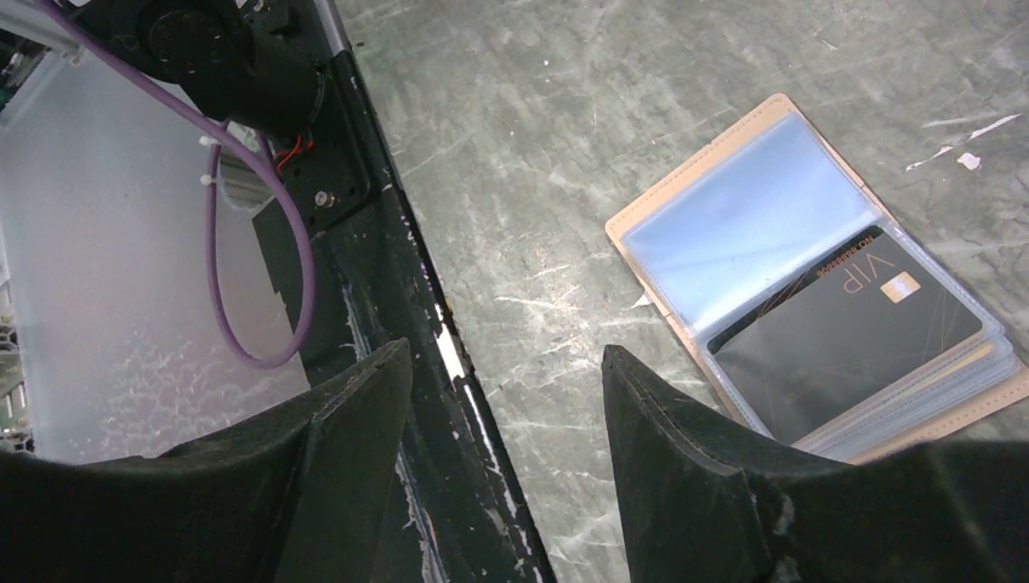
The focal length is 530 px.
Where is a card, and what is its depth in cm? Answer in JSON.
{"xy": [873, 318], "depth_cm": 20.8}
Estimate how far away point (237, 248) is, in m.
0.41
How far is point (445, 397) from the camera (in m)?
0.32
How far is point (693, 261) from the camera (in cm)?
25.0
